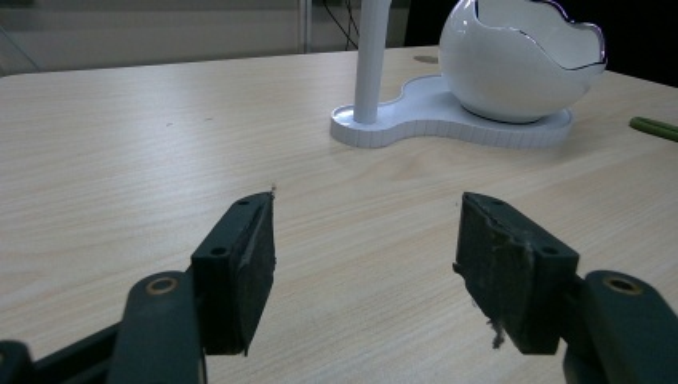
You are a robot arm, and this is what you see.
The depth gap between the spot at pixel 141,293 and the farther spot at pixel 379,55 is 0.198 m.
Given the spot at pixel 82,18 and the spot at pixel 594,92, the farther one from the lens is the spot at pixel 82,18.
Comparing how far the spot at pixel 445,264 and the spot at pixel 296,159 are from the camera, the nearer is the spot at pixel 445,264.
The distance between the lens and the spot at pixel 229,292 is 0.069 m.
The estimated distance from the spot at pixel 229,292 to the spot at pixel 82,18 is 1.592 m.
